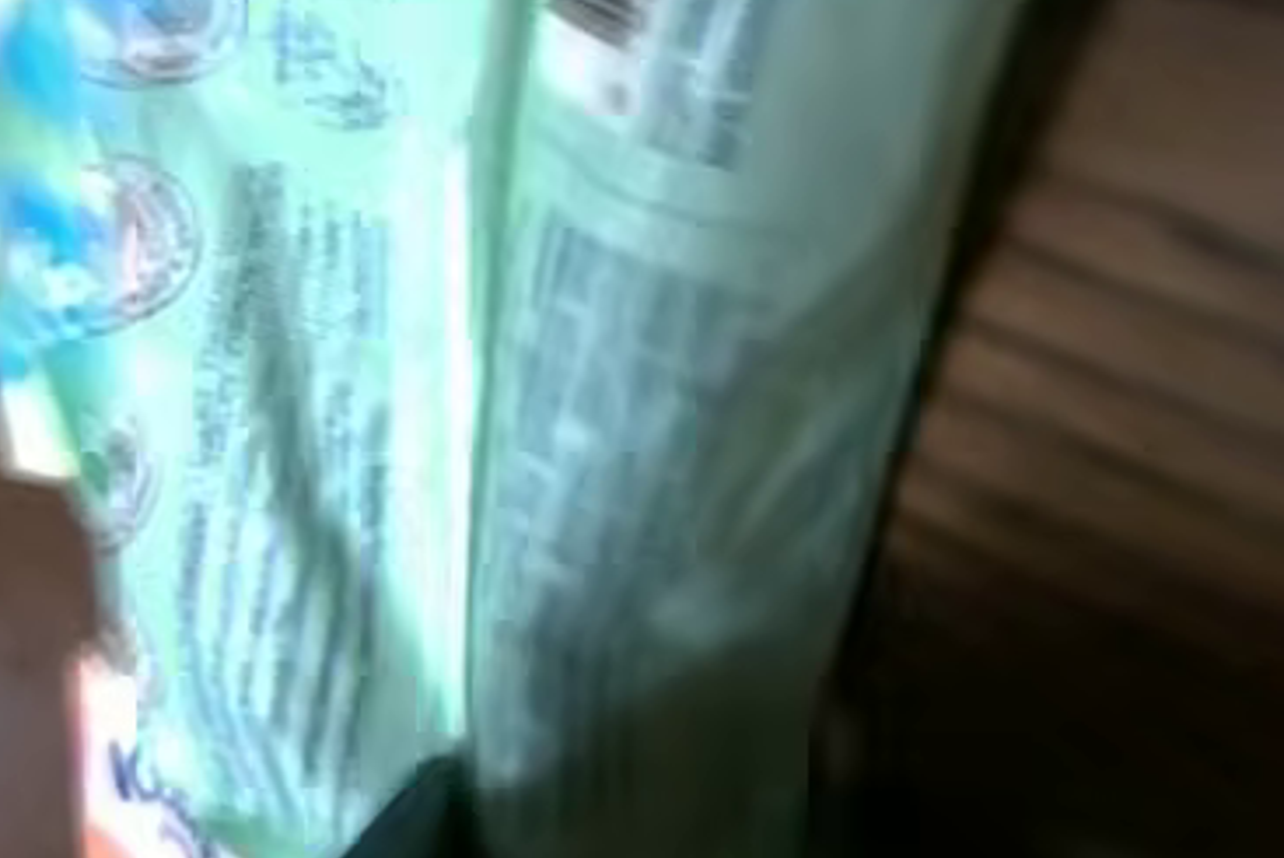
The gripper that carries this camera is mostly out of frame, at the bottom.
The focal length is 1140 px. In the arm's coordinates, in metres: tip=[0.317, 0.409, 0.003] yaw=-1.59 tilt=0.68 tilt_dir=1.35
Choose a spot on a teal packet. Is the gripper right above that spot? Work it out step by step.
Teal packet: at (624, 481)
Where the gripper would land: (683, 822)
Gap right in the picture ≈ 0.000 m
Gap up in the picture ≈ 0.033 m
Picture right, in the arm's axes = (cos(yaw), sin(yaw)) = (cos(-1.59), sin(-1.59)) = (-0.019, -1.000)
Picture up, in the arm's axes = (-sin(yaw), cos(yaw)) = (1.000, -0.019)
Move = gap right × picture right + gap up × picture up = 0.000 × (-0.019, -1.000) + 0.033 × (1.000, -0.019) = (0.033, -0.001) m
Goal = tip + move = (0.317, 0.409) + (0.033, -0.001) = (0.350, 0.408) m
Length of the move = √(0.033² + (-0.001)²) = 0.033 m
Lined up (within 0.02 m)? 0.033 ≥ 0.02, so no
